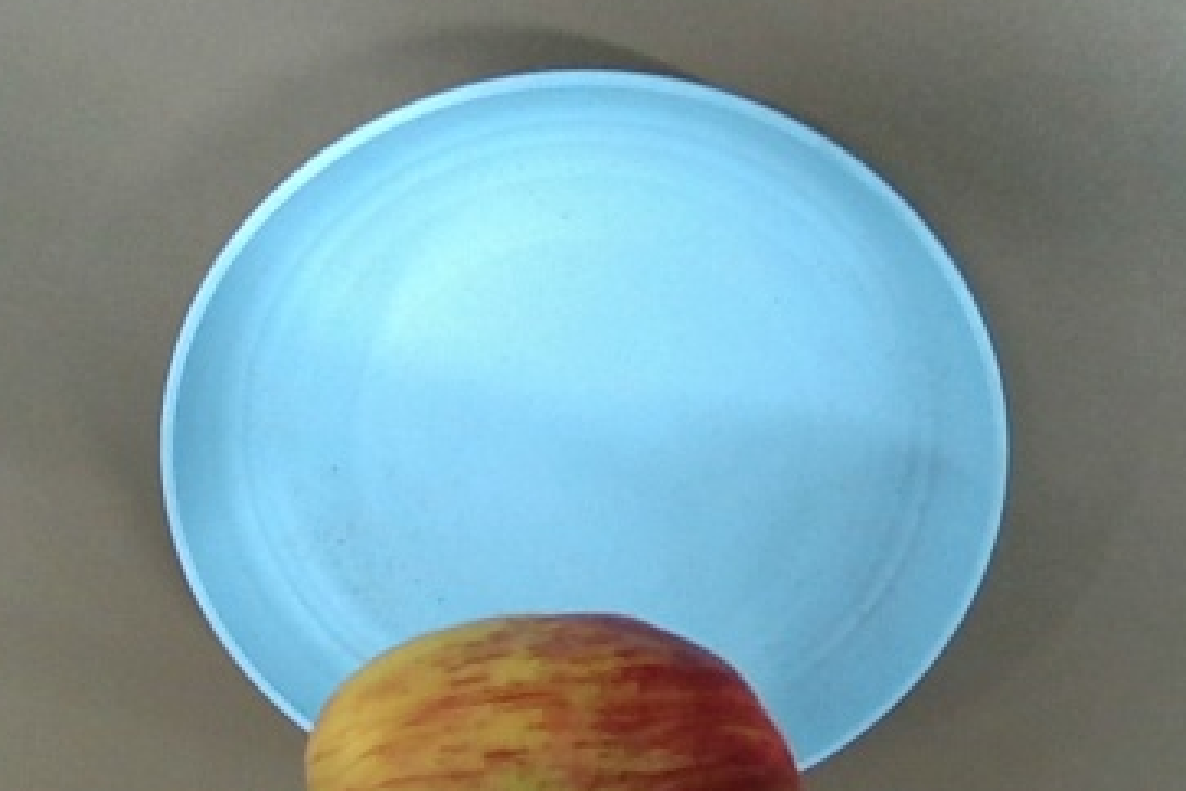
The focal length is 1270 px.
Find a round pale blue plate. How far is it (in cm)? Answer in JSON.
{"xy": [573, 341], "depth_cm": 30.7}
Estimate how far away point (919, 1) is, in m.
0.279
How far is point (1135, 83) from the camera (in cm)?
28.8
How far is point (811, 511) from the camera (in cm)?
32.8
